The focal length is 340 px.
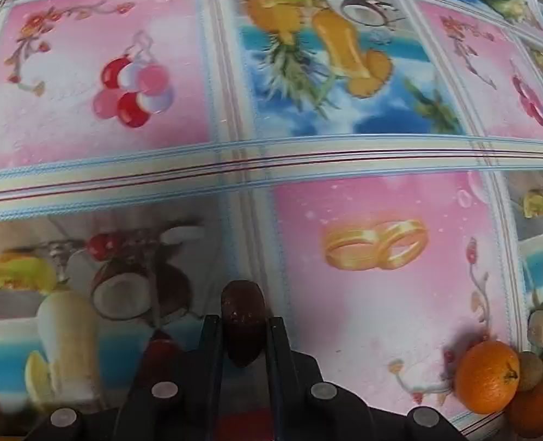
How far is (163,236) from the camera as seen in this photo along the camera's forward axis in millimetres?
129

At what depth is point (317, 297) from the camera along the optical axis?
0.134 metres

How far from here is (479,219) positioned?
15.9cm

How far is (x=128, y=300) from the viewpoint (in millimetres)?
120

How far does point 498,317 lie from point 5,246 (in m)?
0.244

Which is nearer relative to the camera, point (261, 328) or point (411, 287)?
point (261, 328)

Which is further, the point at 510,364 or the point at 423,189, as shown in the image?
the point at 423,189

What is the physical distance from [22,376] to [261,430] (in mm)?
99

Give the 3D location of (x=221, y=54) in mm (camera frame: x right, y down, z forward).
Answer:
(-24, -86, 157)

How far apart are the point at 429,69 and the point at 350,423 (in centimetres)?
20.3

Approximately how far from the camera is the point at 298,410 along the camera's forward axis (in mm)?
73

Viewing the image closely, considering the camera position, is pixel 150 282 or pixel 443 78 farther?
pixel 443 78

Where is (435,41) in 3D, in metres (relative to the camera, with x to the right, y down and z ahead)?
(0.118, -0.128, 0.194)

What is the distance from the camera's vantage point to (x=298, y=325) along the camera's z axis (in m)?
0.130

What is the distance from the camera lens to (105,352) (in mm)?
112

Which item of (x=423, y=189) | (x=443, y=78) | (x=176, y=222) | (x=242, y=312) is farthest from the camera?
(x=443, y=78)

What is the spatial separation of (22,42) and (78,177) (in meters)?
0.104

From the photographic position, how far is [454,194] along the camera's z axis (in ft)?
0.523

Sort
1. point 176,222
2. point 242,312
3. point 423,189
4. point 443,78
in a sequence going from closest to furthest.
point 242,312, point 176,222, point 423,189, point 443,78

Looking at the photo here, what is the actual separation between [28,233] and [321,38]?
0.180 meters

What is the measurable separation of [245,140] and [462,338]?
0.142m

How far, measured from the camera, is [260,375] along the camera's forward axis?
12.2 centimetres

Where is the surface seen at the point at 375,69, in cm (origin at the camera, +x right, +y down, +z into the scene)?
(6.0, -8.6, 17.2)
